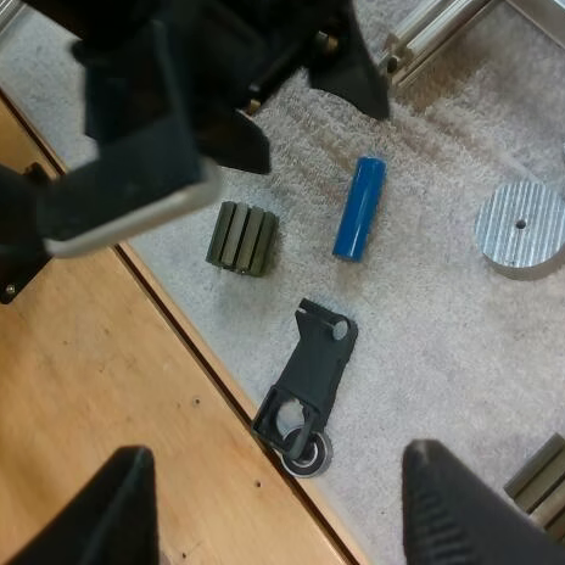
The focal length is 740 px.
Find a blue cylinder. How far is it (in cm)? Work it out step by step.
Position in the image: (365, 193)
Endpoints: (346, 258), (375, 159)
Span in pixels = sqrt((375 - 346)**2 + (258 - 159)**2) = 103 px
True span ~ 6.5 cm
Distance = focal length * true span / span in pixels = 740 * 6.5 / 103 = 46.7 cm
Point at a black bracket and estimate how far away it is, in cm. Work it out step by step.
Position in the image: (308, 381)
Endpoints: (278, 451), (333, 311)
Span in pixels = sqrt((333 - 278)**2 + (451 - 311)**2) = 150 px
True span ~ 9.2 cm
Distance = focal length * true span / span in pixels = 740 * 9.2 / 150 = 45.4 cm
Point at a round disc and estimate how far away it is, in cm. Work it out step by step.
Position in the image: (525, 224)
Endpoints: (523, 182), (523, 279)
Span in pixels = 279 - 182 = 97 px
True span ~ 5.4 cm
Distance = focal length * true span / span in pixels = 740 * 5.4 / 97 = 41.2 cm
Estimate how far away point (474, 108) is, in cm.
46.1
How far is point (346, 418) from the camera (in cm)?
45.3
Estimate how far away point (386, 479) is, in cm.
43.4
